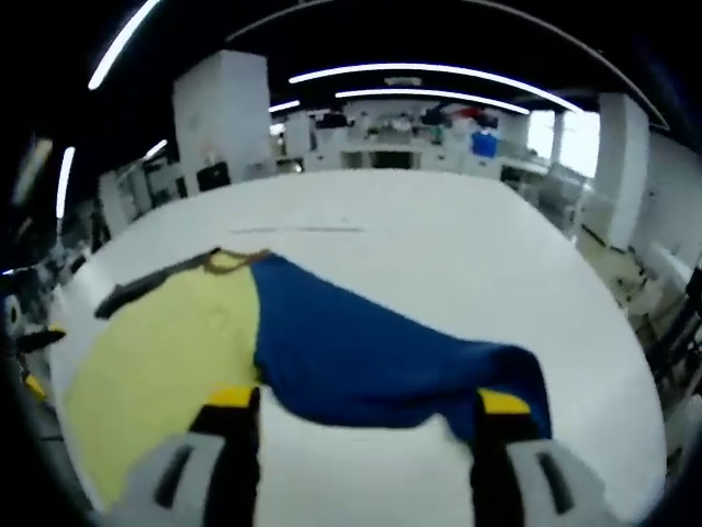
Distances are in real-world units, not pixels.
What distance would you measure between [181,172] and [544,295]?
3812mm

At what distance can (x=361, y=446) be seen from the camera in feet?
0.408

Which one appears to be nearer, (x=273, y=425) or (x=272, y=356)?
(x=273, y=425)

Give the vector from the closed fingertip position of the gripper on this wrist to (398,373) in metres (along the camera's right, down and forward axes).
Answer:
(0.017, 0.012, 0.036)

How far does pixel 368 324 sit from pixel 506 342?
0.133m

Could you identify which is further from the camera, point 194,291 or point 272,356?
point 194,291

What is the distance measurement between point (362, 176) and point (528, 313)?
738 mm

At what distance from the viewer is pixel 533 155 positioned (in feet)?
10.991

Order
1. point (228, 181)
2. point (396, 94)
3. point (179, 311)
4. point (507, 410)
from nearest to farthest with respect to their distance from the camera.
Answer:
point (507, 410) < point (179, 311) < point (228, 181) < point (396, 94)

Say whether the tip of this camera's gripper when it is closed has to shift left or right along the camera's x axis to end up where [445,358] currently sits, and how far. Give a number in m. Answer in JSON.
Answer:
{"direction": "right", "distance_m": 0.057}

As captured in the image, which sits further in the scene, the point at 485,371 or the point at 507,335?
the point at 507,335

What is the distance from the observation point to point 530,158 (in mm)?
3196

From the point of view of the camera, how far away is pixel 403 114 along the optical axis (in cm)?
479.0

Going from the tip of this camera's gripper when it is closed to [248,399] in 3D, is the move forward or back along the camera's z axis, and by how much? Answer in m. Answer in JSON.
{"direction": "back", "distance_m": 0.041}

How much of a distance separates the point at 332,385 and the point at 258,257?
0.240 metres

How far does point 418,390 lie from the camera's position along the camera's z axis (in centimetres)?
14.6

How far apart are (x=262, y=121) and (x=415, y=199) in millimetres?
3187

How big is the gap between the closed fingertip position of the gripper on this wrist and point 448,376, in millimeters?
58

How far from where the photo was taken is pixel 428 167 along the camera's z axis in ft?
6.329

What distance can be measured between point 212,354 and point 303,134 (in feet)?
8.034

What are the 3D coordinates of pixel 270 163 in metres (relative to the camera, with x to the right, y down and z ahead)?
(-1.271, -1.699, 2.720)

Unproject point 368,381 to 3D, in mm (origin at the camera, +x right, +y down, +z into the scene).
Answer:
(5, 71, 159)

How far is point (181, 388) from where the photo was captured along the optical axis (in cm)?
15.0

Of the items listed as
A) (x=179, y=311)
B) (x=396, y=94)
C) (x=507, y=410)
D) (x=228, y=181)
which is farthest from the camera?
(x=396, y=94)

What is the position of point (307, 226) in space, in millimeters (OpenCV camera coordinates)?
(-101, -109, 416)

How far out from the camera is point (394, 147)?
6.791 feet

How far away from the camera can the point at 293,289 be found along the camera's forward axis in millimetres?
259
